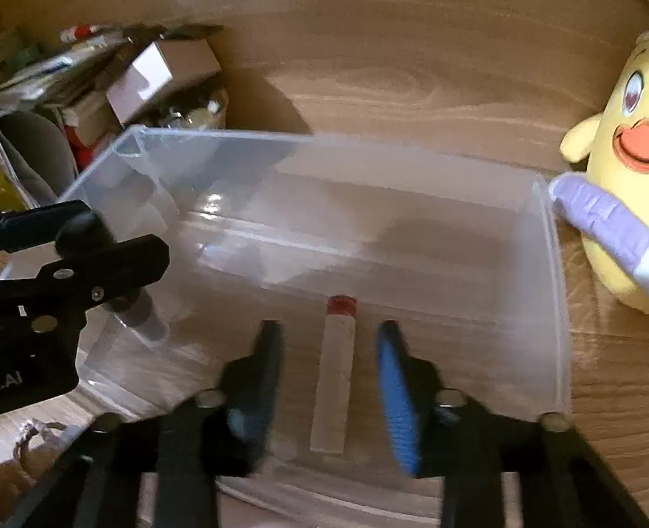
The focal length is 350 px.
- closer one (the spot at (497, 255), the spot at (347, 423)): the spot at (347, 423)
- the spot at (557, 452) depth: 5.8 cm
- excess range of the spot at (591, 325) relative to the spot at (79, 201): 2.6 cm
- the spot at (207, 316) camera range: 20.3 cm
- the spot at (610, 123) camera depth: 15.0 cm
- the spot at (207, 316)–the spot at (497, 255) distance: 17.8 cm
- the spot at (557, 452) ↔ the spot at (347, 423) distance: 11.4 cm
